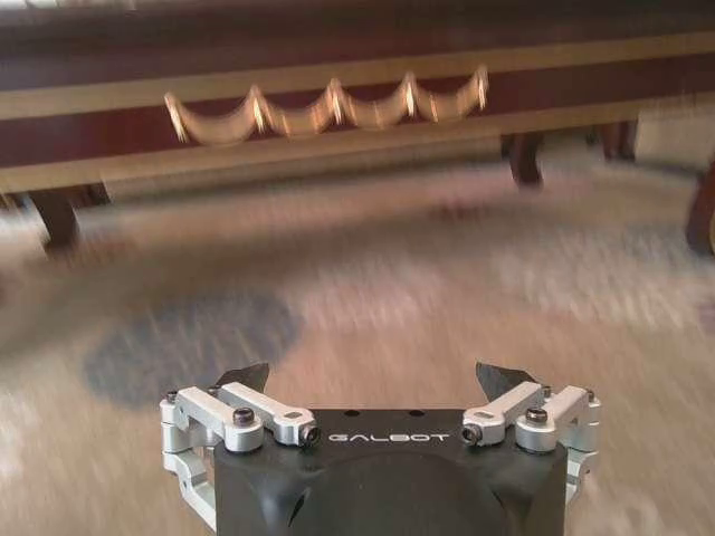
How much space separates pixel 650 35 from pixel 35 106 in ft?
2.845

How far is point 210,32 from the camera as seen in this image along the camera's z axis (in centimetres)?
53.0

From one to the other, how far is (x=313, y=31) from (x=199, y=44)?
0.467 feet

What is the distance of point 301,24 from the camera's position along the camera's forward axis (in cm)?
54.7

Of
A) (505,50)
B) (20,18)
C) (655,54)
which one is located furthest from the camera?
(655,54)

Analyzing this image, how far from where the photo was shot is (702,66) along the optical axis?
691mm

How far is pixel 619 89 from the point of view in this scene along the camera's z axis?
0.687 m

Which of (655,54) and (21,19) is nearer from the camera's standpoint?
(21,19)

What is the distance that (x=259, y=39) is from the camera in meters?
0.545

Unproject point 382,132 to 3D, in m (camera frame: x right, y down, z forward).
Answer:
(0.045, -0.200, 0.629)

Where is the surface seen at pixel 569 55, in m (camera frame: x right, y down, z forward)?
(0.321, -0.318, 0.637)

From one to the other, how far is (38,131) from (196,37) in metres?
0.234

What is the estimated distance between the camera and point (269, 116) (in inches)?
23.01

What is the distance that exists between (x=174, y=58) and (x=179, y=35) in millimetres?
28

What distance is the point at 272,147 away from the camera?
2.028ft

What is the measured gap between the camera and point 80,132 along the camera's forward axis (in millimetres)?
557

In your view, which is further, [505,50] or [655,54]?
[655,54]

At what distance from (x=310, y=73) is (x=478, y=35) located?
0.785ft

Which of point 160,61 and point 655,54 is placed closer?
point 160,61

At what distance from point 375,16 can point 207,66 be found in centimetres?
22.4

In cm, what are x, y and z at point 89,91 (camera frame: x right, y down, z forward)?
(-32.3, -22.3, 53.5)

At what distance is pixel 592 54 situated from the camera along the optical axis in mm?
646

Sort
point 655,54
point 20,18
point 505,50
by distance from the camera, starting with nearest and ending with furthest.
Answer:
point 20,18 < point 505,50 < point 655,54
